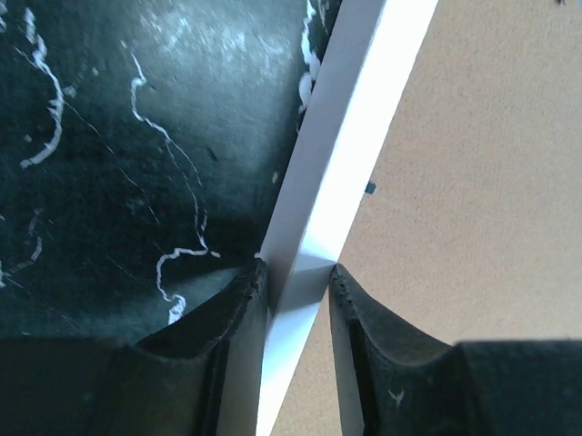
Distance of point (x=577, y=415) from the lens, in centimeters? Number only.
2.9

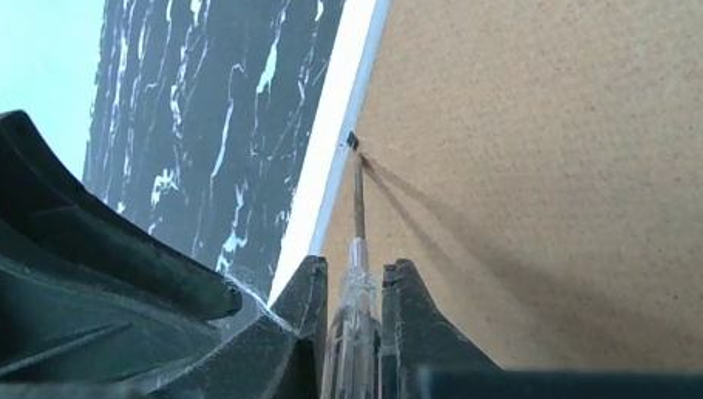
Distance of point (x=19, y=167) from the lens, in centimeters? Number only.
26.1

